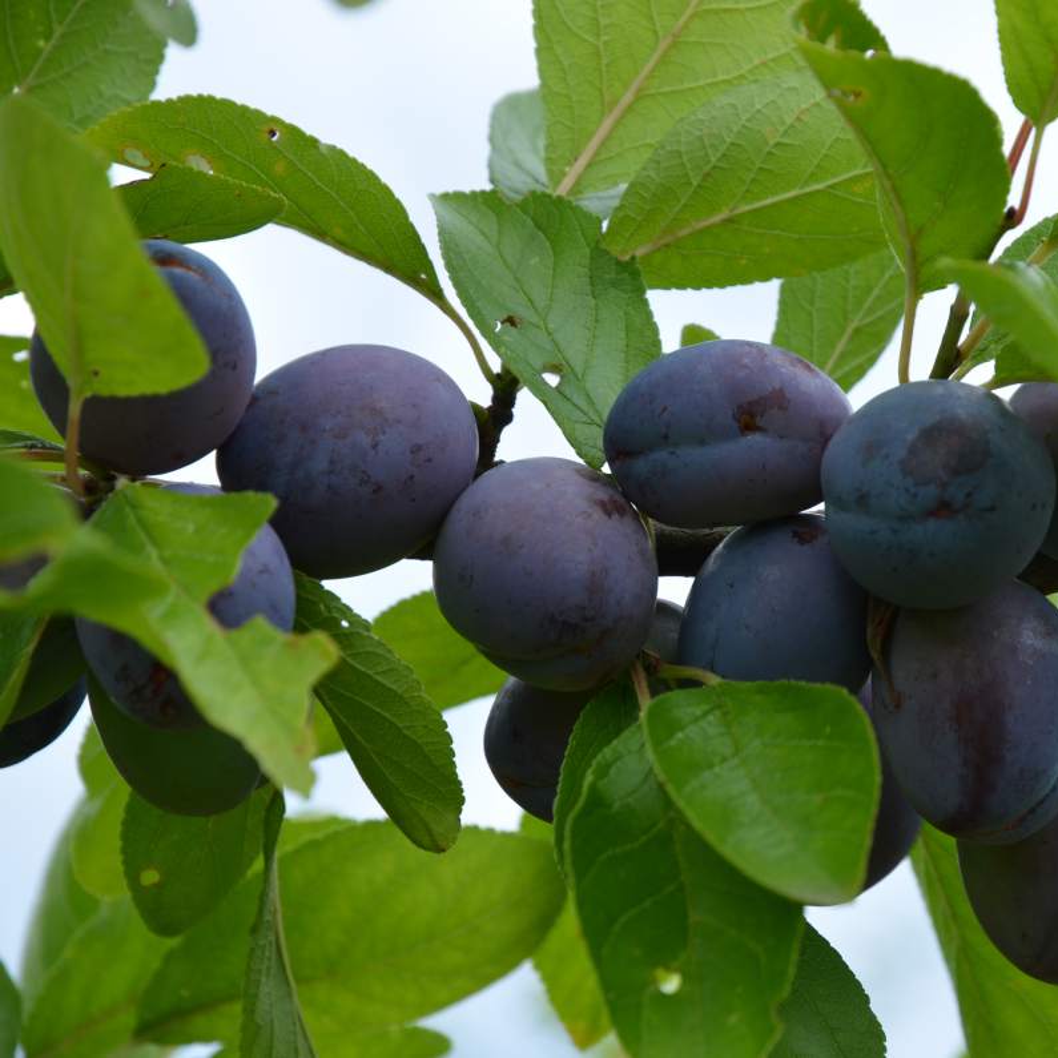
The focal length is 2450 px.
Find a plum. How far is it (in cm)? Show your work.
Location: (353, 454)
Edges: (222, 486), (474, 419)
Span in pixels = sqrt((474 - 222)^2 + (486 - 419)^2) = 261 px
True span: about 3.7 cm
Distance from the camera = focal length * true span / span in pixels = 2450 * 3.7 / 261 = 34.7 cm
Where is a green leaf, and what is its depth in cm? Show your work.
Location: (366, 932)
Edges: (143, 1000), (558, 877)
Span in pixels = sqrt((558 - 143)^2 + (1000 - 877)^2) = 433 px
True span: about 8.1 cm
Distance from the camera = focal length * true span / span in pixels = 2450 * 8.1 / 433 = 45.8 cm
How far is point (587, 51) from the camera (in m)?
0.43
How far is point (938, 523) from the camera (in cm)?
32.3
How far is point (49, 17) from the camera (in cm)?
40.4
